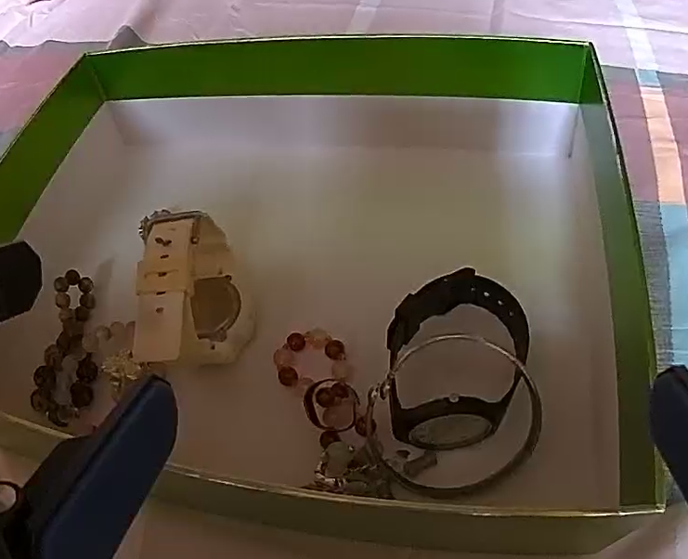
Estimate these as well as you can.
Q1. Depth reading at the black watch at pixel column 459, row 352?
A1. 231 millimetres

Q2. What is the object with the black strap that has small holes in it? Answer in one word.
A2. Watch

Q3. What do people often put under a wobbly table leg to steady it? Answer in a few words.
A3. A folded piece of paper

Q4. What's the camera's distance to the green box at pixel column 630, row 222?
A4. 168 millimetres

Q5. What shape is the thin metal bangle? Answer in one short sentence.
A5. The bangle is round like a ring.

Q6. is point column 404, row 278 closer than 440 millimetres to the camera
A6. Yes

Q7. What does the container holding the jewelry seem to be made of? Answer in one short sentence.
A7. It seems to be made of cardboard.

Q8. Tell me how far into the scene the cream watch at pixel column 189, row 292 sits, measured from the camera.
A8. 205 millimetres

